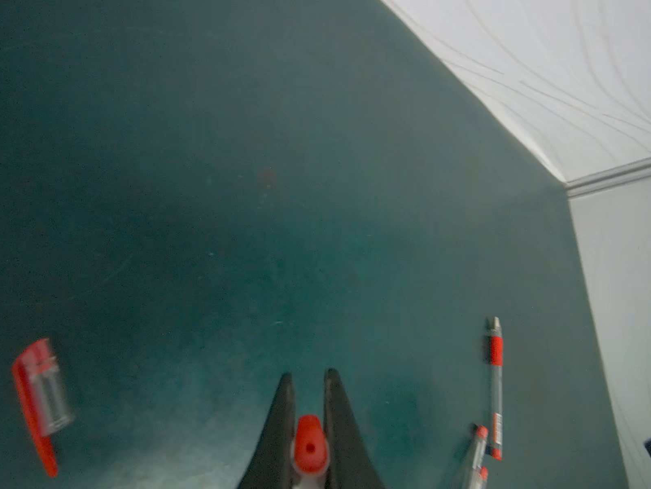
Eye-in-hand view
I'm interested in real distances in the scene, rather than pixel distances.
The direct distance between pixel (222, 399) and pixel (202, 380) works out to 16 mm.
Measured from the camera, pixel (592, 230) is 673 mm away.
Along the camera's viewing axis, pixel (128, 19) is 161 mm out.
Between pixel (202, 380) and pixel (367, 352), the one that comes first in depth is pixel (202, 380).
